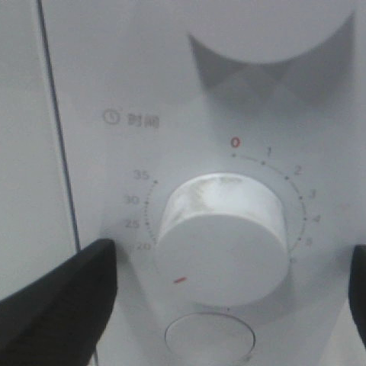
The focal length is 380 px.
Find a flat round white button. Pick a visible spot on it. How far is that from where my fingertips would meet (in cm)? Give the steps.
Where the fingertips would meet: at (239, 268), depth ≈ 12.0 cm
Flat round white button: at (208, 335), depth ≈ 14.6 cm
Ahead = object depth - fingertip depth = 14.6 - 12.0 = 2.6 cm
Right of the fingertips ≈ -1.2 cm
Down from the fingertips ≈ 3.2 cm
Distance = √(ahead² + right² + down²) = √(2.6² + (-1.2)² + 3.2²) = 4.3 cm
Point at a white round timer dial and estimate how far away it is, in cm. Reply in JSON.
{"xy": [222, 244], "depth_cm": 9.8}
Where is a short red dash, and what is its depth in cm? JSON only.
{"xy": [178, 279], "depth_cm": 10.5}
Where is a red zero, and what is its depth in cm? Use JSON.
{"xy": [235, 142], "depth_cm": 9.9}
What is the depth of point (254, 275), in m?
0.10
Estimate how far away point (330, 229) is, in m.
0.12
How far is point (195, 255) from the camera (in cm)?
10.0
